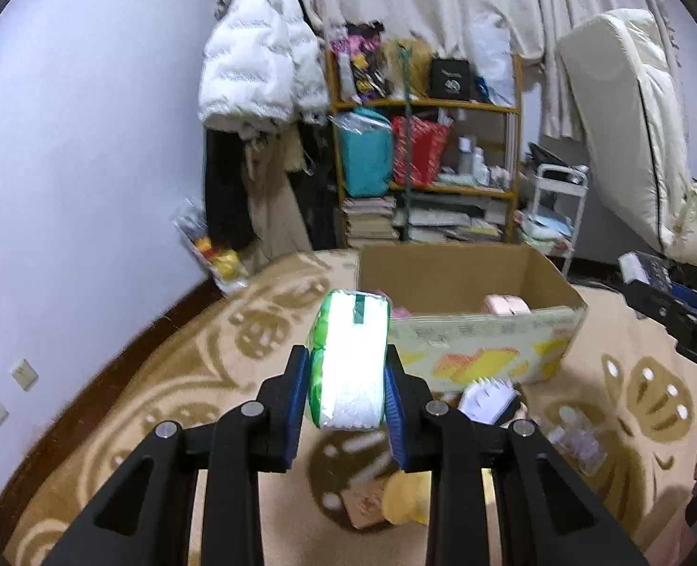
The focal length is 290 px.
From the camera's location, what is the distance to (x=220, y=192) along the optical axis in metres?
0.932

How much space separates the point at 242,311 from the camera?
1.488 feet

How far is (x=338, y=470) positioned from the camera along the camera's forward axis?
9.06 inches

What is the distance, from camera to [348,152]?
971 millimetres

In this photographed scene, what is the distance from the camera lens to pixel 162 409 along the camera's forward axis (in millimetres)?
292

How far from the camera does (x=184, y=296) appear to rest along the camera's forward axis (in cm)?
114.4

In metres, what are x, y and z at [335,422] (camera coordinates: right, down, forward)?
(-0.005, 0.049, 0.094)

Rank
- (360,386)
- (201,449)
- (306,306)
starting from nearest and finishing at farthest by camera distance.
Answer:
1. (201,449)
2. (360,386)
3. (306,306)

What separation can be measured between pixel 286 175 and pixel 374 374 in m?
1.073

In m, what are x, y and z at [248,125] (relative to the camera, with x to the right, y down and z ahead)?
(-0.317, -0.501, 0.788)

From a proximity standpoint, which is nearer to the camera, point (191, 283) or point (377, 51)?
point (377, 51)

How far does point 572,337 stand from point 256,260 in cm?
111.6

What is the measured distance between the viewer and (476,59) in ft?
2.396

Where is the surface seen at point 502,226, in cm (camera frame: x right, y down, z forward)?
(63.2, -23.0, 105.5)

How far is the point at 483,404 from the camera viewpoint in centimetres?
23.1

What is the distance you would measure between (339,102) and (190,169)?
668 millimetres

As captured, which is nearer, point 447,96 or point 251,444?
point 251,444

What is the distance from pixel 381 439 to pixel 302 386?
20.9 cm

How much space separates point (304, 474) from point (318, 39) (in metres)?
1.187

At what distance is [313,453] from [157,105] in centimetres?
124.7

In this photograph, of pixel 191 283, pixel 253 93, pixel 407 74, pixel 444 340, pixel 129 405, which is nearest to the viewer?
pixel 444 340

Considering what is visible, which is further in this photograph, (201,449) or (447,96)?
(447,96)

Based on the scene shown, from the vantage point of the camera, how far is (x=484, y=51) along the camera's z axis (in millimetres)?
692
